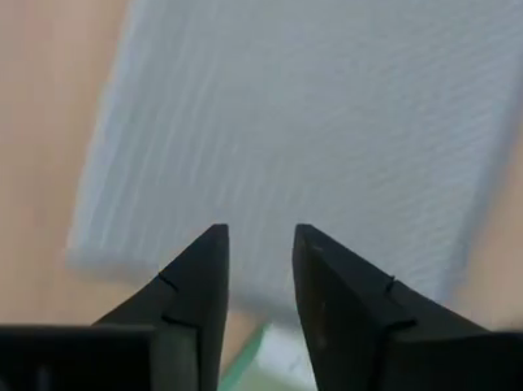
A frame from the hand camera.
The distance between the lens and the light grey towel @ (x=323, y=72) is 7 inches.
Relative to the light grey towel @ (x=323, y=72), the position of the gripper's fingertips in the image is lower.
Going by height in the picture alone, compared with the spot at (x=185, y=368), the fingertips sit higher.
